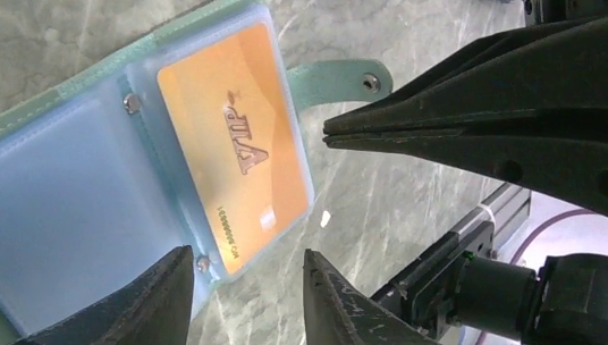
What's the depth of point column 195, row 193 in this frame, in cm? Answer: 17.5 centimeters
Is point column 335, row 308 farther from the camera than point column 119, row 144? Answer: no
Which is the more faraway one, point column 431, row 330 or point column 281, row 204? Answer: point column 431, row 330
Need the farther of point column 171, row 272 and point column 437, row 91 from the camera. Answer: point column 437, row 91
